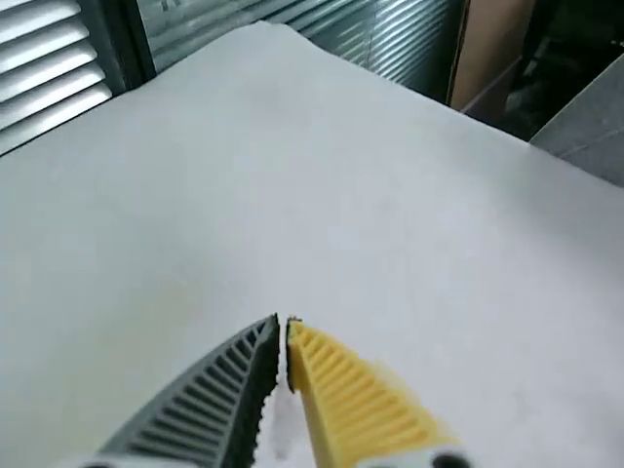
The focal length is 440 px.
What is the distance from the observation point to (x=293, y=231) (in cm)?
34.3

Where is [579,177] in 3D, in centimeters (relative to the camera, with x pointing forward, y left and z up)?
(38.4, -23.1, 5.0)

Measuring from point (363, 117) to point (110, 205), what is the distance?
0.24 m

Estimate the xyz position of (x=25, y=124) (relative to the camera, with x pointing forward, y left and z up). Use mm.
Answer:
(405, 264, 102)

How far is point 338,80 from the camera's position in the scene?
0.45 meters

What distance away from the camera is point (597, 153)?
0.39 m

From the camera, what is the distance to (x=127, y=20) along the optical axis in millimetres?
426

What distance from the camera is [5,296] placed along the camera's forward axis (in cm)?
30.9

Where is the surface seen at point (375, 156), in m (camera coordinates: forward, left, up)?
(0.391, -0.055, 0.070)

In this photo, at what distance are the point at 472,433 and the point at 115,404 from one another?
0.711 feet

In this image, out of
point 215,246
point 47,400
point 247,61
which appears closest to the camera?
point 47,400

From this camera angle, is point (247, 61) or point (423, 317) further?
point (247, 61)

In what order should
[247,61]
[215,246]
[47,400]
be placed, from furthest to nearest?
[247,61] > [215,246] > [47,400]

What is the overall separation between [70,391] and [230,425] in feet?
0.78

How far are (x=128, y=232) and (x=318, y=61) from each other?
10.48 inches

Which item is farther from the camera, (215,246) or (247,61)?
(247,61)

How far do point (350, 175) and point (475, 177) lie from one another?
107mm

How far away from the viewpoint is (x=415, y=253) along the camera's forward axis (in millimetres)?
334

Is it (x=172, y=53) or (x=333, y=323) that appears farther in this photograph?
(x=172, y=53)

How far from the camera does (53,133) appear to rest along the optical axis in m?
0.40

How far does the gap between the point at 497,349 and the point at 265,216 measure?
193 millimetres

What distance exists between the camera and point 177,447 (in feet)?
0.27

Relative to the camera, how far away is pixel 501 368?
285mm
